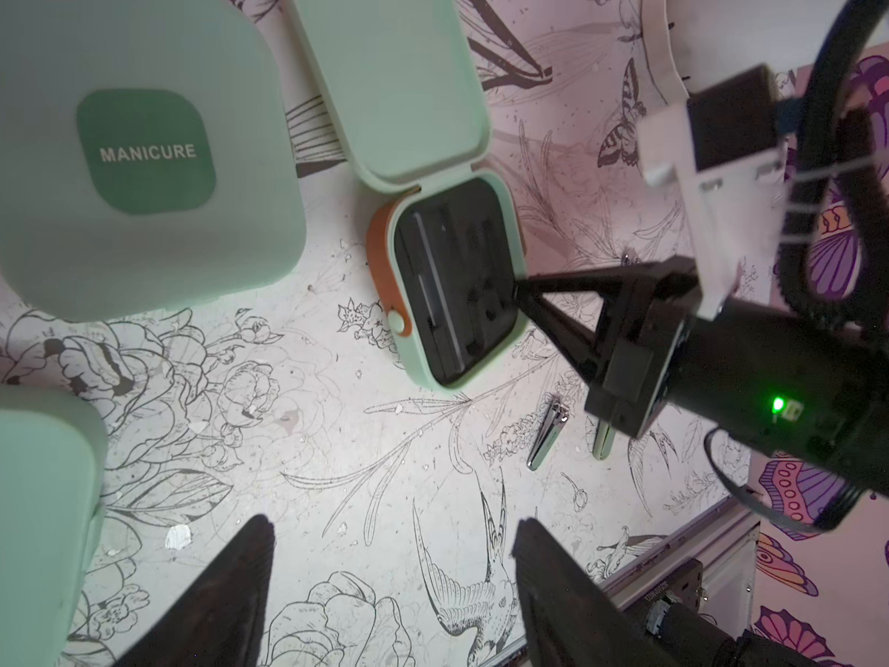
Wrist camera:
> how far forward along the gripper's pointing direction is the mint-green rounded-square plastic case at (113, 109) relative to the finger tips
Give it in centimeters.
8.6 cm ahead.
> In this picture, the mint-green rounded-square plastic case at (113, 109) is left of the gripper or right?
My answer: left.
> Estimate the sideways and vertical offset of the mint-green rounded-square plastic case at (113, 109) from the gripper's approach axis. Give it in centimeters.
It's 9.8 cm left and 9.3 cm up in the gripper's frame.
